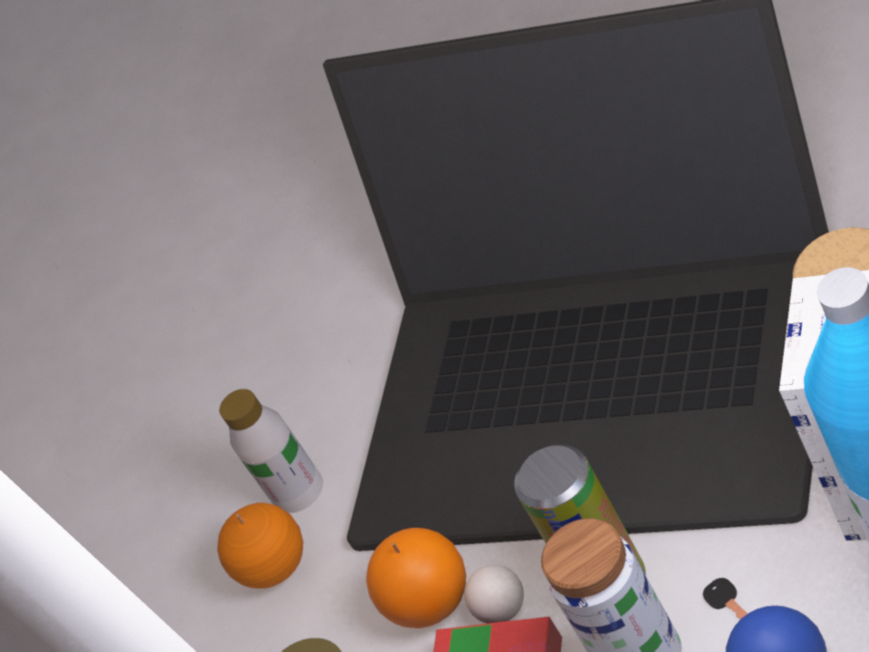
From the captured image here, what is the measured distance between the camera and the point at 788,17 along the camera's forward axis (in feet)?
6.61

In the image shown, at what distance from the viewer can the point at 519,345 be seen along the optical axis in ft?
6.13

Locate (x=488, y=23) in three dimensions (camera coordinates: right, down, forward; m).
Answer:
(0.049, -0.274, 2.161)

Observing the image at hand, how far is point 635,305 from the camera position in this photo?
1848mm

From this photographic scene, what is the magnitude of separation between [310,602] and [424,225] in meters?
0.32

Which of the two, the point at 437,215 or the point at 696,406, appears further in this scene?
the point at 437,215

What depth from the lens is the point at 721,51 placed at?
1.74 meters

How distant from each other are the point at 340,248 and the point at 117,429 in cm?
24.5

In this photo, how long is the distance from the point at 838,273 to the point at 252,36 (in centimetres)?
102.0

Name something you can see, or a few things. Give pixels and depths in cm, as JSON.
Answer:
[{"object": "key", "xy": [722, 596], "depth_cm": 165.2}, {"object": "laptop", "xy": [587, 268], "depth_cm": 187.6}]

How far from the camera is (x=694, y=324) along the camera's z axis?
5.948 ft

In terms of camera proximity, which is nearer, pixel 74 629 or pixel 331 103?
pixel 74 629

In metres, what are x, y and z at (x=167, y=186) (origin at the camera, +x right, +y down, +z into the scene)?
(-0.246, -0.128, 2.186)

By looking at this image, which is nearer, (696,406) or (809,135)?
(696,406)

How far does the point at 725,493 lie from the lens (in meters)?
1.70

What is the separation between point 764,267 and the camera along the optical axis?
5.983 feet

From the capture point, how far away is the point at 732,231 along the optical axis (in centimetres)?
181.8

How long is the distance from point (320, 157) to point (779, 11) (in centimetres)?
42.5
